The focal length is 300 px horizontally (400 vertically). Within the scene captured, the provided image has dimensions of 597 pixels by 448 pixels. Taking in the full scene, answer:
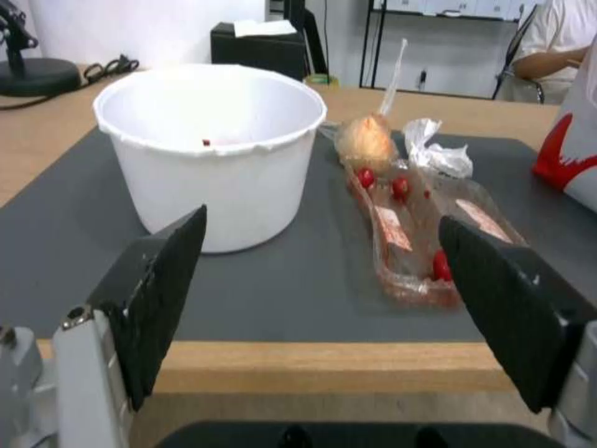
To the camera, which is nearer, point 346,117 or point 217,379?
point 217,379

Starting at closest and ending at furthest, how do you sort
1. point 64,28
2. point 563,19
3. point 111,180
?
point 111,180 < point 64,28 < point 563,19

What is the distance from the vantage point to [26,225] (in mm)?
298

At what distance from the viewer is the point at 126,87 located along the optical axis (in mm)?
330

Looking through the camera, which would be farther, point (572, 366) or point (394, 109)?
point (394, 109)

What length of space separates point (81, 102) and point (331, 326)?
573 mm

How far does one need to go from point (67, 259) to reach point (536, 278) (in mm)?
335

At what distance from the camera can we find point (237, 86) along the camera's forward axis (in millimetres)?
411

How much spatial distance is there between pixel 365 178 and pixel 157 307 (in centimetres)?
33.4

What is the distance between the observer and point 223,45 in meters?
0.632

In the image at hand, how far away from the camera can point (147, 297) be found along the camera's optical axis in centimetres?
8.5

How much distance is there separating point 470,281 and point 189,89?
0.384 m

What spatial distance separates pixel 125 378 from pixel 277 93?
357 mm

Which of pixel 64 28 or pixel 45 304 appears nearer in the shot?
pixel 45 304

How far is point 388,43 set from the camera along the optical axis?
9.318ft

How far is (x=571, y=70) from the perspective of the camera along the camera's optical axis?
1.555 m

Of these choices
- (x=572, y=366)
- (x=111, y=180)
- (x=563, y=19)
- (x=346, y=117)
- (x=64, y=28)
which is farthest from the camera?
(x=563, y=19)

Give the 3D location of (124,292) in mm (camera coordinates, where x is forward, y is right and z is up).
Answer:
(80, -46, -13)

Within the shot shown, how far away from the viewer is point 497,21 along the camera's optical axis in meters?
2.758

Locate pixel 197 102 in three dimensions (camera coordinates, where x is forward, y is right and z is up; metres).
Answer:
(0.401, -0.134, 0.122)

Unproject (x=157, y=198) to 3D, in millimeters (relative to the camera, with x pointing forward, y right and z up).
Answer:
(263, -123, 17)

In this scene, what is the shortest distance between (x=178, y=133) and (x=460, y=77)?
3.323 meters

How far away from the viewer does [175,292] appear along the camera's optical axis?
3.98 inches
